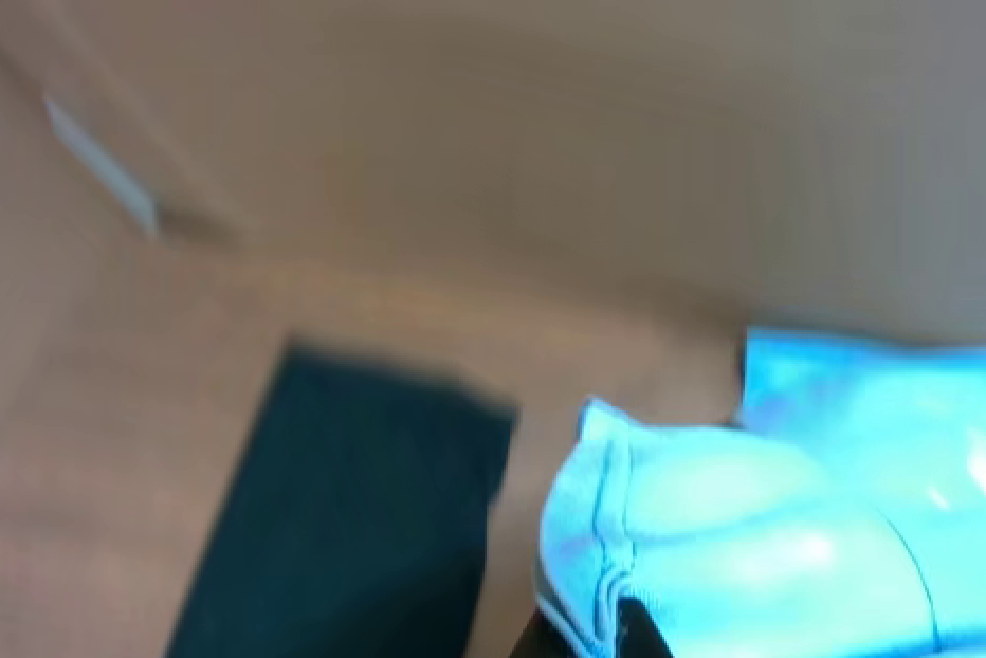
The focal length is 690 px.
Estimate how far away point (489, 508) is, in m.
0.526
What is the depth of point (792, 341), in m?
0.582
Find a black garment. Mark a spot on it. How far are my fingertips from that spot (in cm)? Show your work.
Where the fingertips would meet: at (590, 625), depth ≈ 9.5 cm
Black garment: at (320, 637), depth ≈ 47.0 cm
Ahead = object depth - fingertip depth = 47.0 - 9.5 = 37.5 cm
Right of the fingertips ≈ -18.9 cm
Down from the fingertips ≈ 14.2 cm
Distance = √(ahead² + right² + down²) = √(37.5² + (-18.9)² + 14.2²) = 44.3 cm
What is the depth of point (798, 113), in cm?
35.2
